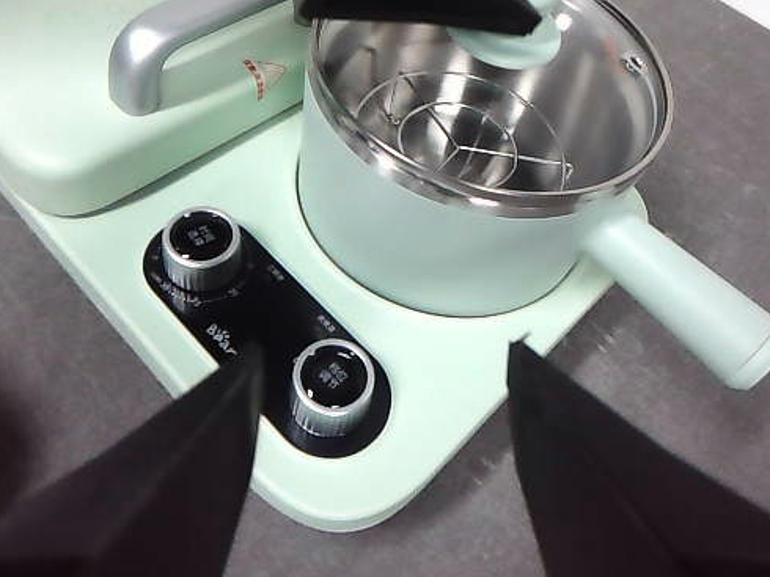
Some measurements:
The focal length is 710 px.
Cutting the print down the middle and keeping only the left piece, would you still have most of the silver handle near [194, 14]?
a. yes b. no
Answer: a.
Should a person facing the camera turn right to look at the silver handle?
a. yes b. no
Answer: a.
